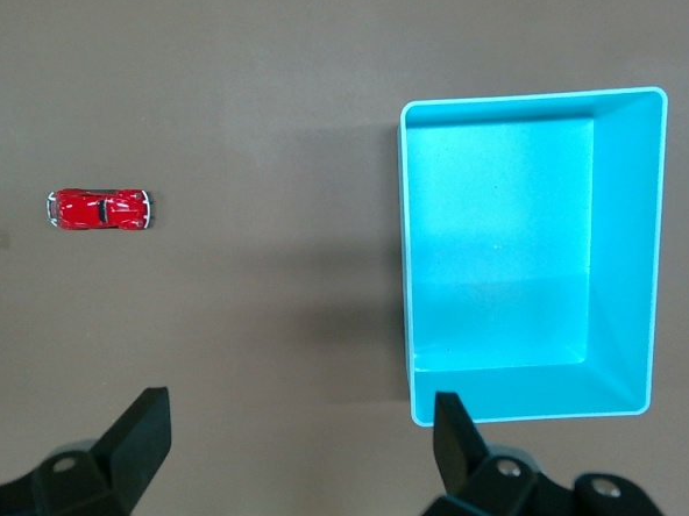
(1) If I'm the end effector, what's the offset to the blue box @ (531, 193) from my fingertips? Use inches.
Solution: Right by 9.4 inches, up by 2.8 inches and forward by 14.1 inches
